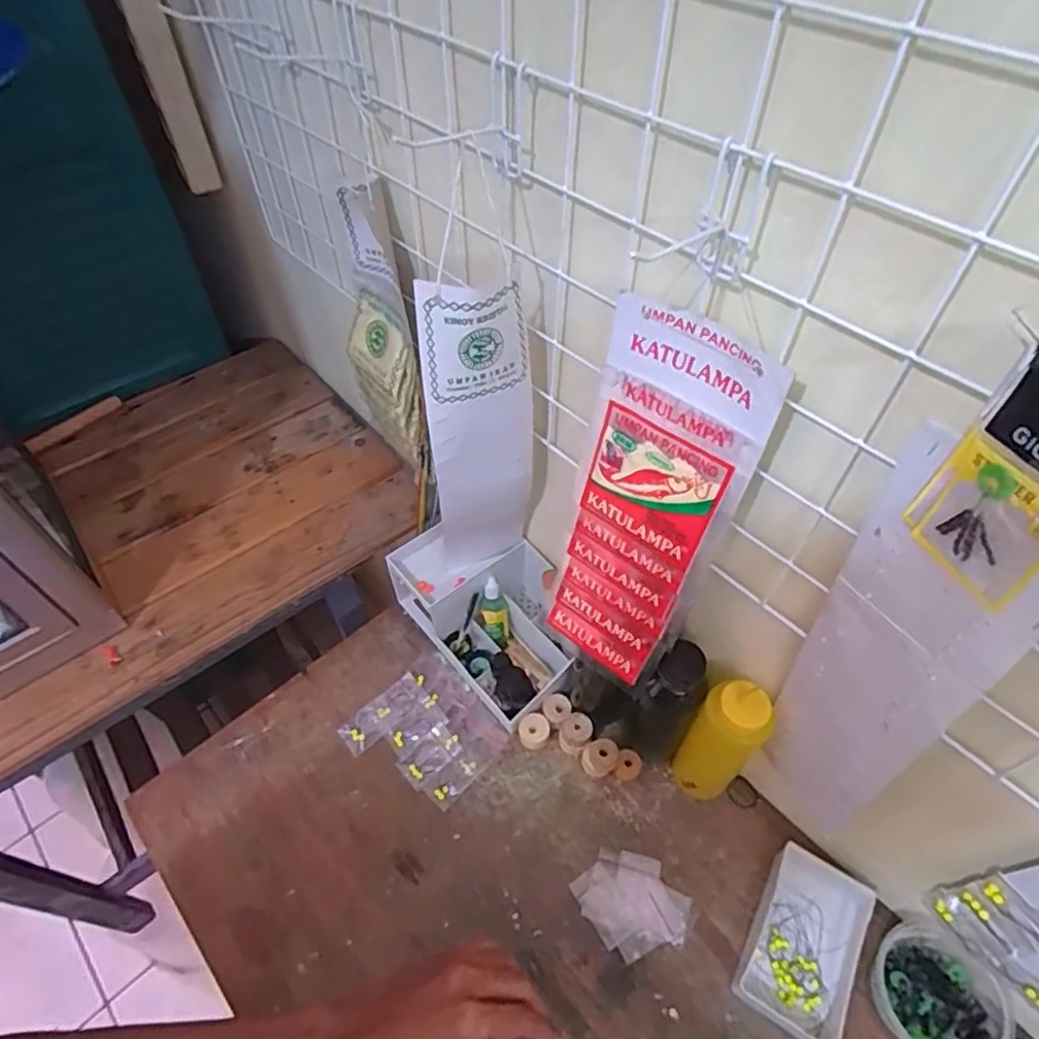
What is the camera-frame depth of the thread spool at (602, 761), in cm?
68.7
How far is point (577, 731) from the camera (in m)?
0.691
